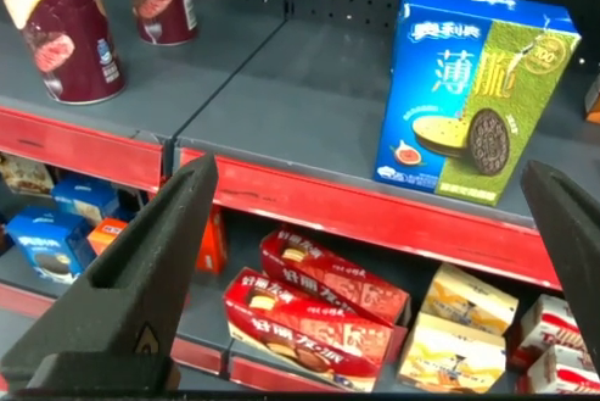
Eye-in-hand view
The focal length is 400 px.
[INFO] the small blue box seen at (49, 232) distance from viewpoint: 59.9 centimetres
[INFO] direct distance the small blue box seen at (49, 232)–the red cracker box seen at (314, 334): 43.8 centimetres
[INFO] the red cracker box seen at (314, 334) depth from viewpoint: 50.6 centimetres
